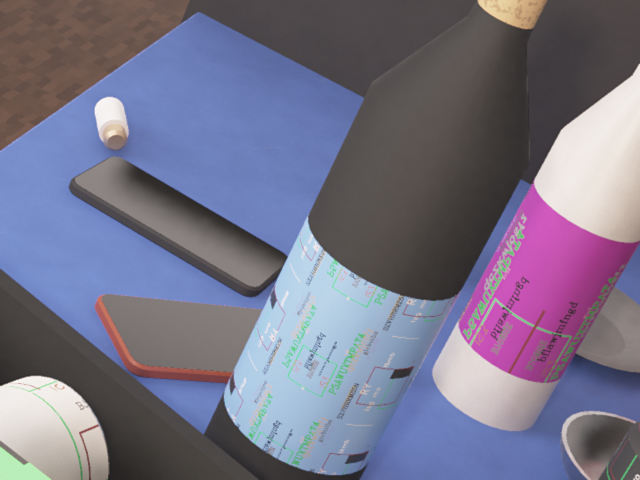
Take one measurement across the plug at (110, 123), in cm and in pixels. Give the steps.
Physical size ≈ 2.0 cm
Endpoints: (98, 126), (126, 121)
Size in pixels = sqrt((126 - 98)^2 + (126 - 121)^2) = 28 px
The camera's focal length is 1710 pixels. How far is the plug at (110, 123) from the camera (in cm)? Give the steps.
Depth = focal length * physical size / size in pixels = 1710 * 2.0 / 28 = 122.1 cm
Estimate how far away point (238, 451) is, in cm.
90.1
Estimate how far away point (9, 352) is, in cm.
86.0
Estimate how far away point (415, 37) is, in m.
1.467
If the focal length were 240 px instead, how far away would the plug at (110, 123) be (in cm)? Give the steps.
Depth = focal length * physical size / size in pixels = 240 * 2.0 / 28 = 17.1 cm
